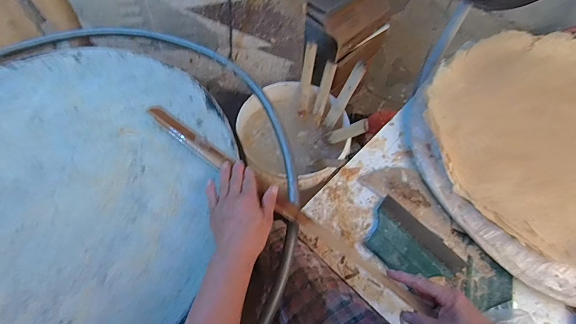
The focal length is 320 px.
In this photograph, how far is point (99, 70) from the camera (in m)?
0.637

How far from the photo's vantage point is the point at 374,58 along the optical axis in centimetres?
178.6

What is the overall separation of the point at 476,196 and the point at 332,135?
34.6 cm

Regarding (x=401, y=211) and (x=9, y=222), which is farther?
(x=401, y=211)

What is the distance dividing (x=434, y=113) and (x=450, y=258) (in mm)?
330

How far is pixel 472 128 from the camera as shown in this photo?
76.0cm

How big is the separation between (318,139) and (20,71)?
2.159 feet

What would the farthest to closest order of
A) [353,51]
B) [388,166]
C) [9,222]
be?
[353,51], [388,166], [9,222]

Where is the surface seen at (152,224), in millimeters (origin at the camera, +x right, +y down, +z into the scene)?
(-208, 96, 495)

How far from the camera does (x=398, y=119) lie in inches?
32.63

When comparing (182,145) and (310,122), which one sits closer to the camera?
(182,145)

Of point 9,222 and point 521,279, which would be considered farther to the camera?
point 521,279

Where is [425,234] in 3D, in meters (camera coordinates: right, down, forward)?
(0.290, 0.153, 0.680)

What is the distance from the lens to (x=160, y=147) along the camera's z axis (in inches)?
21.77

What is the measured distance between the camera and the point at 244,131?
0.868 metres

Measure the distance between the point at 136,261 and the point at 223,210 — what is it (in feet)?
0.501

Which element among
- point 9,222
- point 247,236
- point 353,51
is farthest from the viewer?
point 353,51

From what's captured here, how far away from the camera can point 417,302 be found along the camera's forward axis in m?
0.440

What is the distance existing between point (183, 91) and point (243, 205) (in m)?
0.292

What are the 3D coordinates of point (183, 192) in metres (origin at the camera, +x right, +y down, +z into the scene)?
(-0.168, 0.049, 0.519)

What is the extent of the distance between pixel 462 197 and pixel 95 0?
98.6 centimetres

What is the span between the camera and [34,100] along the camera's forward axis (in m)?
0.600

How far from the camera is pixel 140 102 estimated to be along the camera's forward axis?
0.602 metres
